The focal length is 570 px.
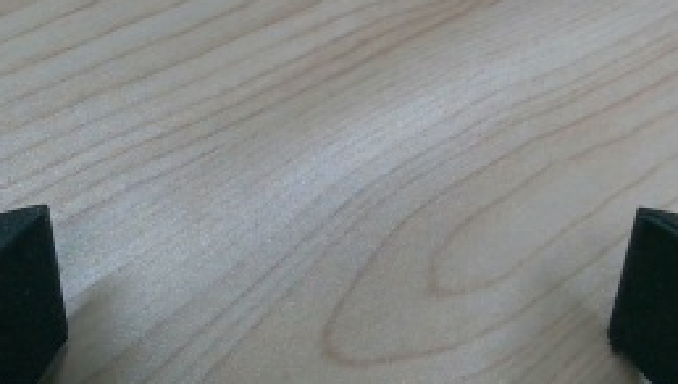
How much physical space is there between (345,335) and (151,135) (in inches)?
2.09

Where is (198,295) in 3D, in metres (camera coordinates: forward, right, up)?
(0.094, -0.024, -0.018)

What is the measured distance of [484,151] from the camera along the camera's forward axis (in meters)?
0.113

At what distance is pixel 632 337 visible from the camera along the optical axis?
0.090 metres

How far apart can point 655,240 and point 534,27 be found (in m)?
0.065

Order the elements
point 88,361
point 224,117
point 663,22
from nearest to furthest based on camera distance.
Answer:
point 88,361 → point 224,117 → point 663,22

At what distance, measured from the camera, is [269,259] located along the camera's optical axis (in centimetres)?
9.9

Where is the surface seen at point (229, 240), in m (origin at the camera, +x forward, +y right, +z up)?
(0.100, -0.019, -0.009)

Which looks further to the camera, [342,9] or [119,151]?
[342,9]

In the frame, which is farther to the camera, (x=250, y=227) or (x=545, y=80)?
(x=545, y=80)

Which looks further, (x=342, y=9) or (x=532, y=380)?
(x=342, y=9)

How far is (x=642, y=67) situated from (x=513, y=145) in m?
0.036

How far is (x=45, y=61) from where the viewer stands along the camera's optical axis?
11.4 cm

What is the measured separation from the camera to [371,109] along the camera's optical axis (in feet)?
0.378

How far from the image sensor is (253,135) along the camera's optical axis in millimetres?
110

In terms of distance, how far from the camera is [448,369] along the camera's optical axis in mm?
92

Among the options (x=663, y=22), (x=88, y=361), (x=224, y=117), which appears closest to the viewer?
(x=88, y=361)

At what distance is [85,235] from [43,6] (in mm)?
57

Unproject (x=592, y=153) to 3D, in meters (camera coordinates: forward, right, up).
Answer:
(0.115, 0.049, 0.007)

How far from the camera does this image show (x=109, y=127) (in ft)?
0.355

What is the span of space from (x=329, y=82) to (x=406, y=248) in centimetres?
3.8

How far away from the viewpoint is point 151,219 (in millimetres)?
100

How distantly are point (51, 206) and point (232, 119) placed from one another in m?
0.038
